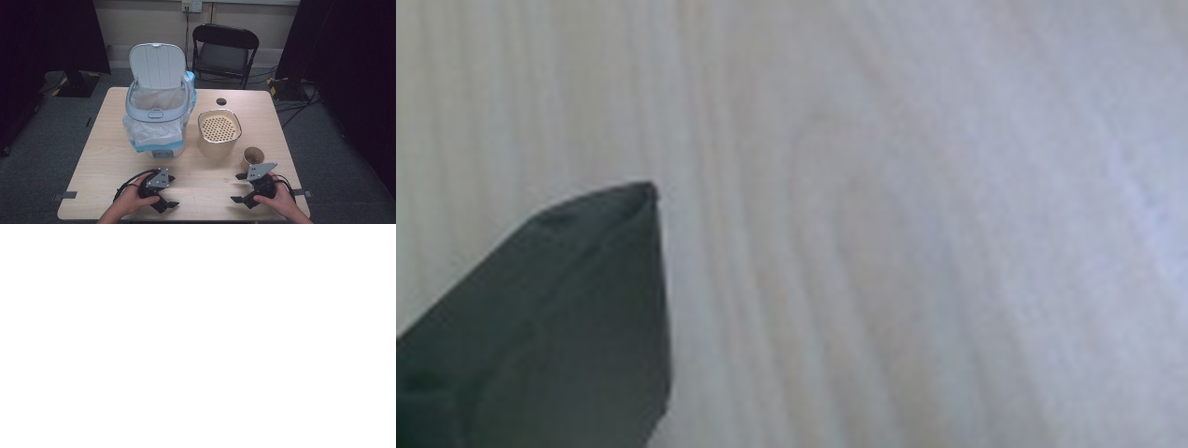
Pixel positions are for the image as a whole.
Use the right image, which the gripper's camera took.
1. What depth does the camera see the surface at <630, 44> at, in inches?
Approximately 6.7in.
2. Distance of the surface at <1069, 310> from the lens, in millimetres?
Estimated at 133mm.
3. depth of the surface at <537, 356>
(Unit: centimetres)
I'd estimate 7.7cm.
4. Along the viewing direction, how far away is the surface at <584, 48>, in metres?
Around 0.171m.
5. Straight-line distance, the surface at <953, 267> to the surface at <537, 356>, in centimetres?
roughly 7.5cm
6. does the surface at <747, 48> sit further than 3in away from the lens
Yep.
